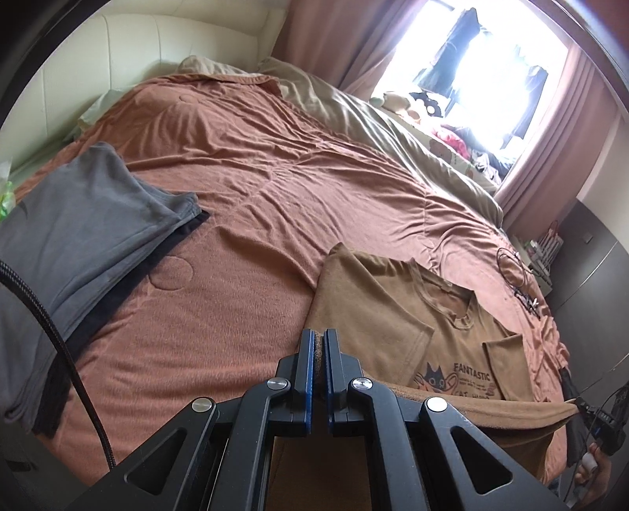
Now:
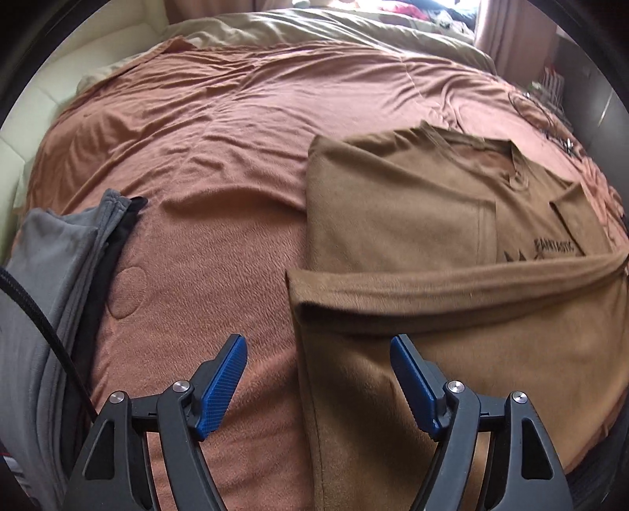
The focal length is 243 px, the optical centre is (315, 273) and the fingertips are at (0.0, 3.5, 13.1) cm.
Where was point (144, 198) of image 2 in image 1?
[208, 214]
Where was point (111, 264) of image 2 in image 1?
[168, 247]
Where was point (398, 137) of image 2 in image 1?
[390, 265]
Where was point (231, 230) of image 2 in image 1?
[265, 277]
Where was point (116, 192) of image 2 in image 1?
[195, 197]
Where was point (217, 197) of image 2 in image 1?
[262, 250]
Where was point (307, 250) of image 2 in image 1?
[309, 313]
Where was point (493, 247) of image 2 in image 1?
[420, 356]
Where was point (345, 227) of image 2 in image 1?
[335, 310]
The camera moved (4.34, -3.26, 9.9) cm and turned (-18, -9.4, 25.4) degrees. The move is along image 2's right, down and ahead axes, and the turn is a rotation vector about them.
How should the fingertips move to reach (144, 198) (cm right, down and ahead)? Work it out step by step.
Same point in image 1: (208, 214)
Lens distortion: too large to triangulate
Depth ~ 20.8 cm
Right of the camera ~ -18.8 cm
Down from the camera ~ -8.2 cm
From the fingertips = (right, down, depth) - fingertips = (-18.8, -8.2, 20.8) - (0.0, 3.5, 13.1) = (-18.8, -11.7, 7.7) cm
Between the fingers? no
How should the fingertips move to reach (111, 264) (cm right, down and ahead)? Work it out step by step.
Same point in image 1: (168, 247)
Lens distortion: too large to triangulate
Depth ~ 16.8 cm
Right of the camera ~ -19.2 cm
Down from the camera ~ -0.8 cm
From the fingertips = (right, down, depth) - fingertips = (-19.2, -0.8, 16.8) - (0.0, 3.5, 13.1) = (-19.2, -4.3, 3.7) cm
Between the fingers? no
